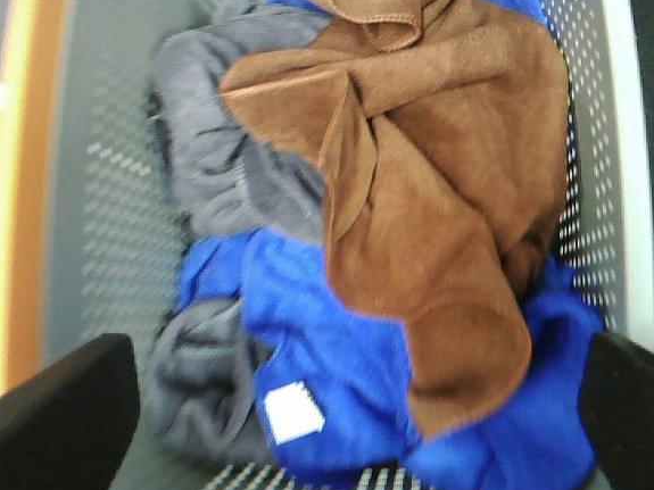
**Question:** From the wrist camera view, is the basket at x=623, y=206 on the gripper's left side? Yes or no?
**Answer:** no

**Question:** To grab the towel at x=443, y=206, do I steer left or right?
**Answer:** right

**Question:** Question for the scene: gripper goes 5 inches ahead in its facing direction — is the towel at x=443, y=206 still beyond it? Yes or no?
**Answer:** yes

